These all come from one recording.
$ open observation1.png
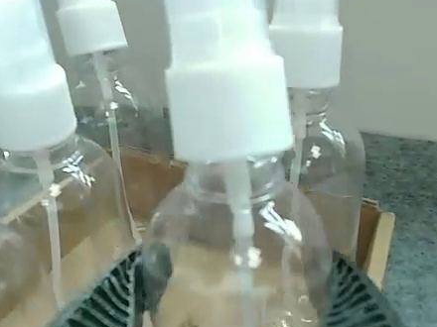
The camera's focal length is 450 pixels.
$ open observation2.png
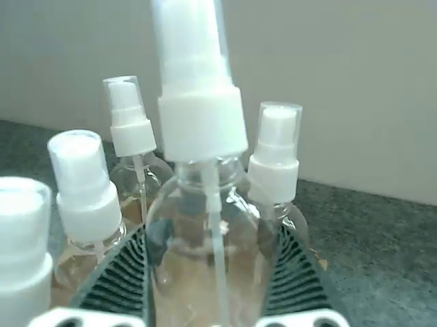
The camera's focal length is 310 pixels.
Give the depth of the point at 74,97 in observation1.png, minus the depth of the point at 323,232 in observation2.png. -3.7in
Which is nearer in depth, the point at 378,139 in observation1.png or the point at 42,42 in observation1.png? the point at 42,42 in observation1.png
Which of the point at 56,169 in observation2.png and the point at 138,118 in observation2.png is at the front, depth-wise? the point at 56,169 in observation2.png
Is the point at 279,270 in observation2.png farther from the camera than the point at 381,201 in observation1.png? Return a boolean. false
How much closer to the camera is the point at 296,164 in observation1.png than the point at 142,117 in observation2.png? 0.9in
